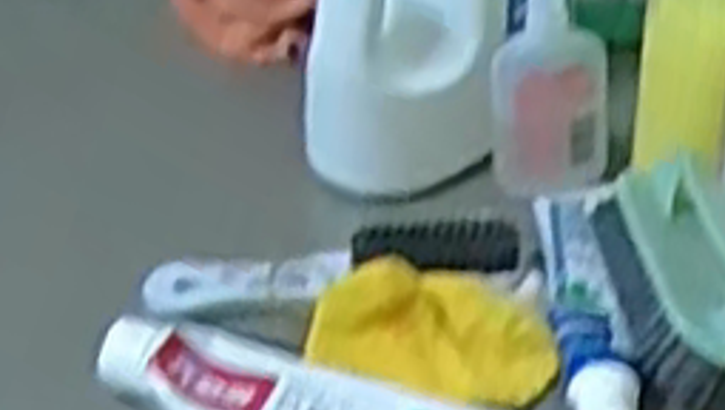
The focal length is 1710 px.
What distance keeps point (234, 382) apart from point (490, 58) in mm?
230

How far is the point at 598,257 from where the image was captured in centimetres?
83.6

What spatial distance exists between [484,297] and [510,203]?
0.314 ft

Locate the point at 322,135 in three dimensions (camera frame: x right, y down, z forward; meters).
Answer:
(-0.021, -0.038, 0.923)

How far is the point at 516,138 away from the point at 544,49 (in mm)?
49

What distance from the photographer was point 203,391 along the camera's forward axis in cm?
77.2

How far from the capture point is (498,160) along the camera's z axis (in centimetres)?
90.5

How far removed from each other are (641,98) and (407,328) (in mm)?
188

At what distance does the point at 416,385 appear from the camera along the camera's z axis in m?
0.794

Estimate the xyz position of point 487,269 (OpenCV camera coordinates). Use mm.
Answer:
(60, 31, 821)

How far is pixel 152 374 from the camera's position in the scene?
773 millimetres

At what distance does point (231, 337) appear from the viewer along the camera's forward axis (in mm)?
797

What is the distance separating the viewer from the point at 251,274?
0.851 m

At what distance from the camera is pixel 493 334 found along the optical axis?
0.800 meters

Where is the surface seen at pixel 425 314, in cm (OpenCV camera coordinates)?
(3.0, 5.2, 80.5)

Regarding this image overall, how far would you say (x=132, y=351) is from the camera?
77.8 cm

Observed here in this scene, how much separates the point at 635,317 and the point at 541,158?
0.429 ft
